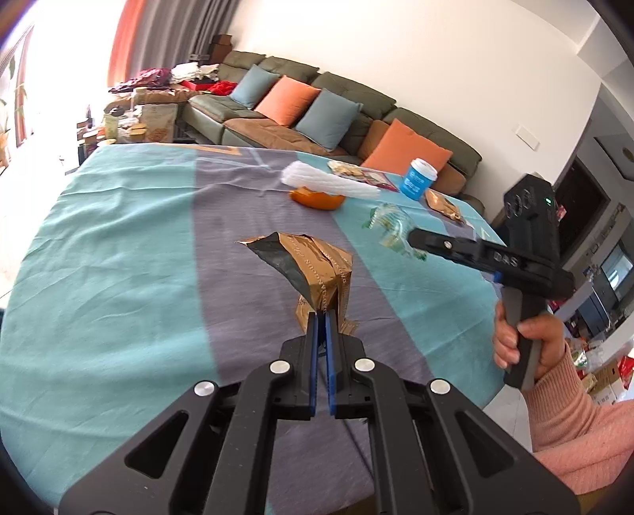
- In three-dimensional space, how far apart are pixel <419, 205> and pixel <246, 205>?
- about 0.345 m
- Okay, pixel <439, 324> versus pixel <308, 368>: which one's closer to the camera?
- pixel <308, 368>
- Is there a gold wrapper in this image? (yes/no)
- yes
